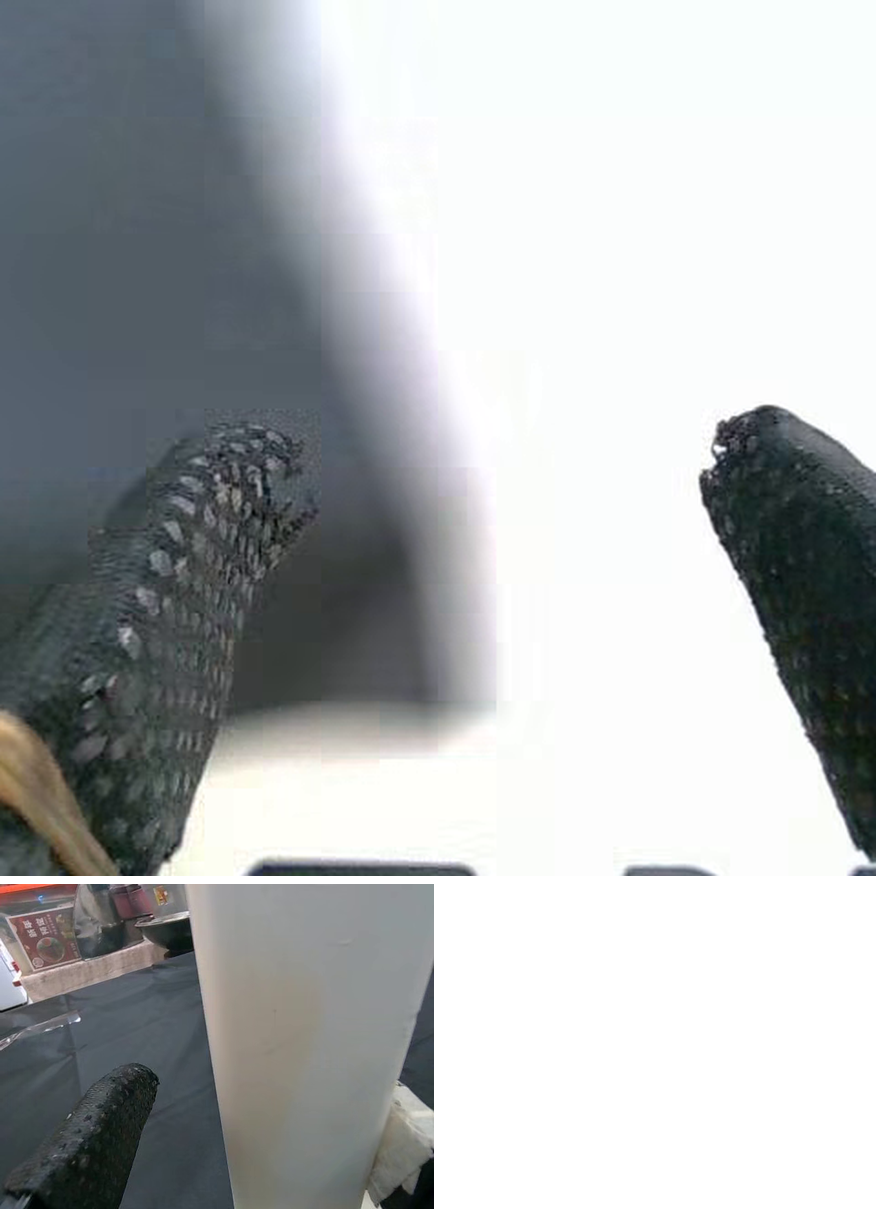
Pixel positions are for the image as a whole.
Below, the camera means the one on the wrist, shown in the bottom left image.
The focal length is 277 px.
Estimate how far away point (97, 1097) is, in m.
0.071
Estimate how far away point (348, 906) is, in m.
0.050
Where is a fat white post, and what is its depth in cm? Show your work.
Position in the image: (305, 1039)
Edge pixels: (210, 1046), (408, 1046)
Size in the image = 408 - 210 = 198 px
Real size ≈ 4.5 cm
Distance from the camera = focal length · real size / size in the image = 277 · 4.5 / 198 = 6.3 cm
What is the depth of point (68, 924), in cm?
102.4
